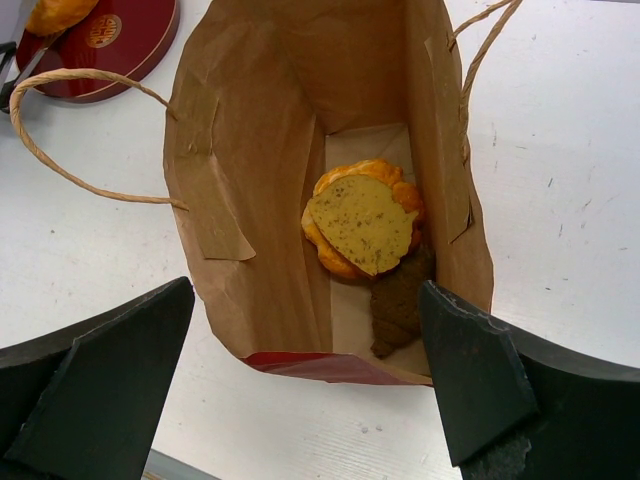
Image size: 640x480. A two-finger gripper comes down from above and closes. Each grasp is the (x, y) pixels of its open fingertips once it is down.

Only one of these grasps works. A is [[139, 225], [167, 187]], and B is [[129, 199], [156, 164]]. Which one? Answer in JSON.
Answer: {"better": "A", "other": "finger_hits_object"}

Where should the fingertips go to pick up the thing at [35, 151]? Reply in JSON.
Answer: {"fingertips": [[132, 221], [141, 188]]}

